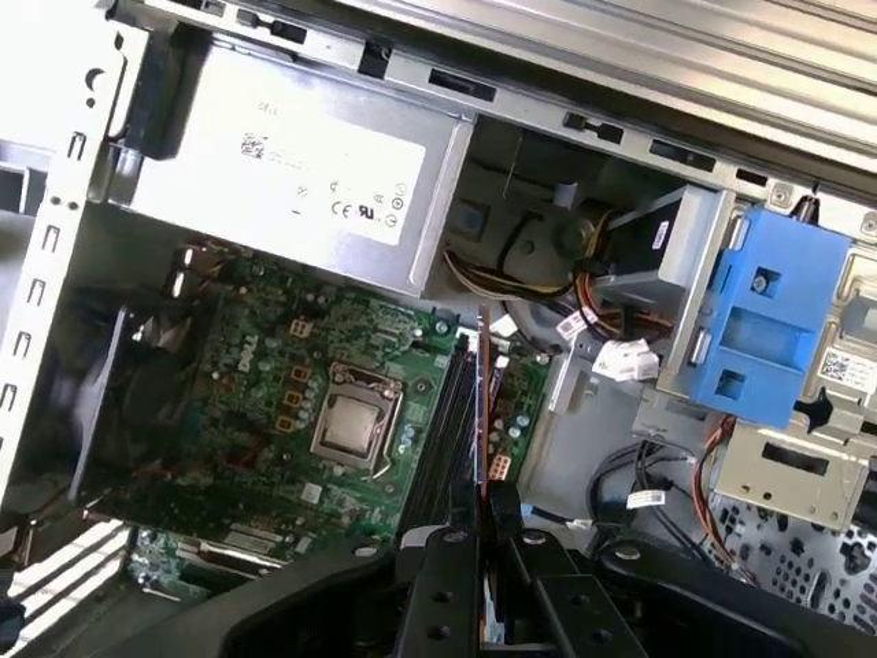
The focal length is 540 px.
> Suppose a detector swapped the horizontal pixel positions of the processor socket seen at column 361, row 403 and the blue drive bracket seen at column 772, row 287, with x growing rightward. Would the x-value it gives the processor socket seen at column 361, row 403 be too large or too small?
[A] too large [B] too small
[A]
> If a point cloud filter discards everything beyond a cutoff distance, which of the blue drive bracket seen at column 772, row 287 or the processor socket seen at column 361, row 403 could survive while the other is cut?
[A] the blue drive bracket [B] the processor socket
[A]
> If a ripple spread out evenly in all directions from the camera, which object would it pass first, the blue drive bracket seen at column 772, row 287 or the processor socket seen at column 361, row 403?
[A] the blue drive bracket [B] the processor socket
[A]
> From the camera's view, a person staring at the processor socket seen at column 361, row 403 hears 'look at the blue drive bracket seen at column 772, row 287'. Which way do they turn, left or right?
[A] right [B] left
[A]
